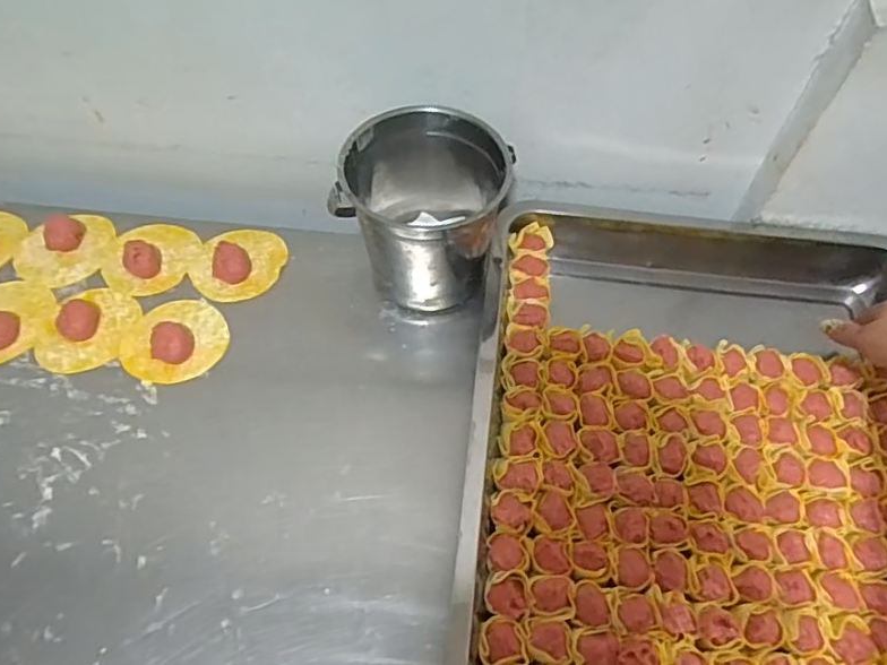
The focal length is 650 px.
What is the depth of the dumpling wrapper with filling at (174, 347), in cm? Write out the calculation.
Endpoints: (121, 342), (230, 341)
Real size ≈ 9.6 cm
Size in pixels = sqrt((230 - 121)^2 + (342 - 341)^2) = 109 px
Distance = focal length * real size / size in pixels = 650 * 9.6 / 109 = 57.2 cm
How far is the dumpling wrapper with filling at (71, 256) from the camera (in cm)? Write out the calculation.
Endpoints: (16, 254), (105, 253)
Real size ≈ 8.5 cm
Size in pixels = sqrt((105 - 16)^2 + (254 - 253)^2) = 89 px
Distance = focal length * real size / size in pixels = 650 * 8.5 / 89 = 62.1 cm
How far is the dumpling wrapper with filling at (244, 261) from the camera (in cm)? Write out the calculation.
Endpoints: (189, 266), (286, 265)
Real size ≈ 9.1 cm
Size in pixels = sqrt((286 - 189)^2 + (266 - 265)^2) = 97 px
Distance = focal length * real size / size in pixels = 650 * 9.1 / 97 = 61.0 cm
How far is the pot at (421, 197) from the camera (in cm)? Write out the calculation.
Endpoints: (421, 105), (421, 313)
Real size ≈ 18.4 cm
Size in pixels = 313 - 105 = 208 px
Distance = focal length * real size / size in pixels = 650 * 18.4 / 208 = 57.5 cm
